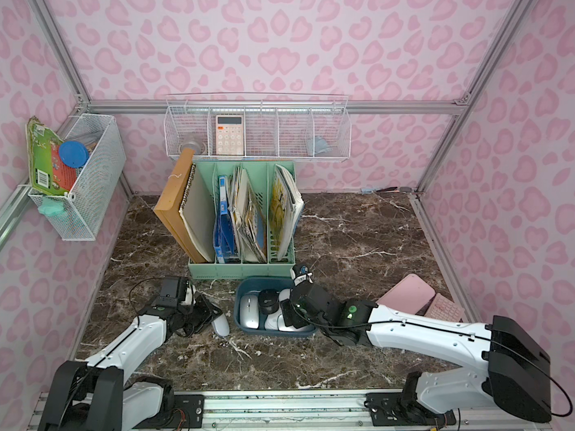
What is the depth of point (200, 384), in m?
0.794
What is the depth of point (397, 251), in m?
1.047
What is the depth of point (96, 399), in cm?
41.4
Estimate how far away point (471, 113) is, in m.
0.968
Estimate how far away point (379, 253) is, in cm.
104.6
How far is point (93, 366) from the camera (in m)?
0.452
